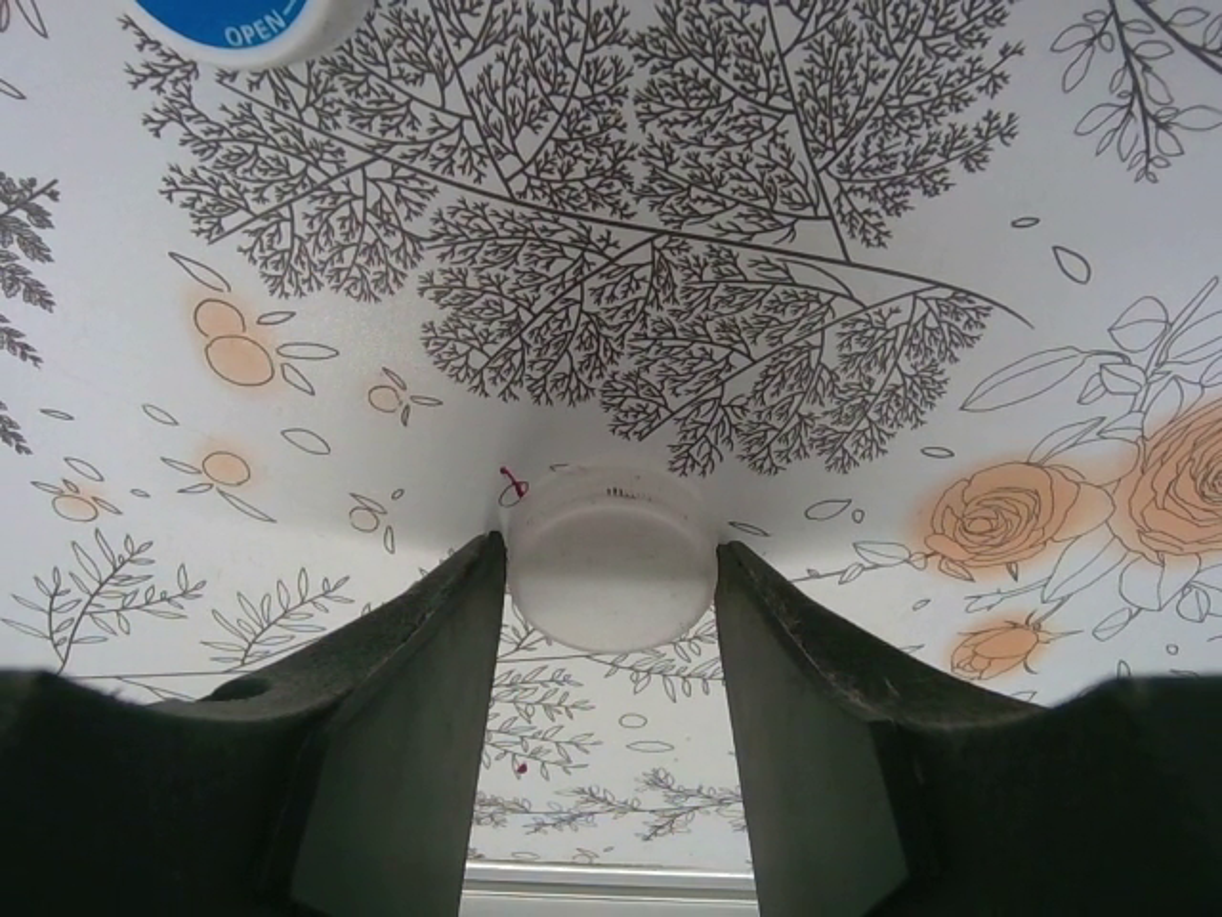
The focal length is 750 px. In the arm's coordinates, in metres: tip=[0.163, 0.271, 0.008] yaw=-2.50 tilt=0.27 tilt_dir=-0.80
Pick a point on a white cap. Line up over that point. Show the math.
White cap: pixel (613, 545)
Spot straight below the gripper: (605, 552)
Error right in the image ≈ 0.002 m
Error up in the image ≈ 0.011 m
Image right, in the arm's axes = (cos(yaw), sin(yaw)) = (cos(-2.50), sin(-2.50)) = (-0.801, -0.598)
Image up, in the arm's axes = (-sin(yaw), cos(yaw)) = (0.598, -0.801)
Move = error right · image right + error up · image up = 0.002 · (-0.801, -0.598) + 0.011 · (0.598, -0.801) = (0.005, -0.010) m
New position = tip + move = (0.163, 0.271) + (0.005, -0.010) = (0.168, 0.261) m
Distance to move = √(0.005² + (-0.010)²) = 0.011 m
Already lined up (within 0.02 m)? 0.011 < 0.02, so yes
